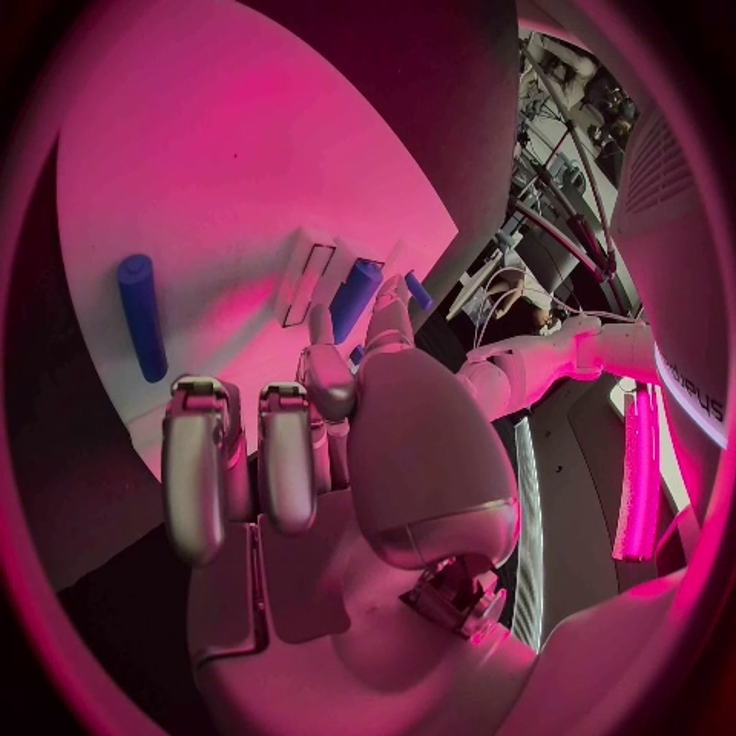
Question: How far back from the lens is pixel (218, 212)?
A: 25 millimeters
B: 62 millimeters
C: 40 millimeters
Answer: B: 62 millimeters

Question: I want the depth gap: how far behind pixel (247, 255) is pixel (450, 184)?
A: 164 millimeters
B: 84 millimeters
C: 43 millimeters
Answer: B: 84 millimeters

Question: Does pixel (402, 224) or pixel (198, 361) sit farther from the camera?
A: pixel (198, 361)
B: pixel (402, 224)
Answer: B: pixel (402, 224)

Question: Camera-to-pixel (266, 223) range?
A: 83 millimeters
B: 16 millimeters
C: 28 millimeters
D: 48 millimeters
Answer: A: 83 millimeters

